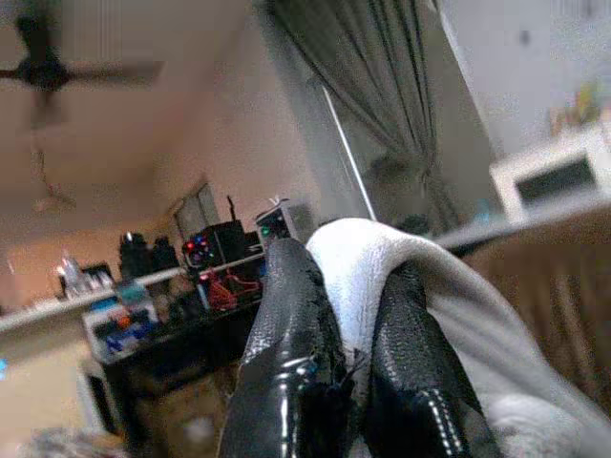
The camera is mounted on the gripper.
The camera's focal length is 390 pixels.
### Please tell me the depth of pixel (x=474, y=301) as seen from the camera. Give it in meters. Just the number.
0.106

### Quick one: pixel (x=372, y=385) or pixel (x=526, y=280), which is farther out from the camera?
pixel (x=526, y=280)

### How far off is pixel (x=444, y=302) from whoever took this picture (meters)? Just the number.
0.103

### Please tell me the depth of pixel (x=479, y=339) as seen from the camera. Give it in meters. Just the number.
0.104

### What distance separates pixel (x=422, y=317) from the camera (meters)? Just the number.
0.068

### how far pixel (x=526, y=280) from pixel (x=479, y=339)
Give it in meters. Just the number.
0.626

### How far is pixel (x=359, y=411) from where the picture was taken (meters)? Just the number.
0.064

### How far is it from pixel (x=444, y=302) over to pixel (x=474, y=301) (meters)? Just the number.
0.009

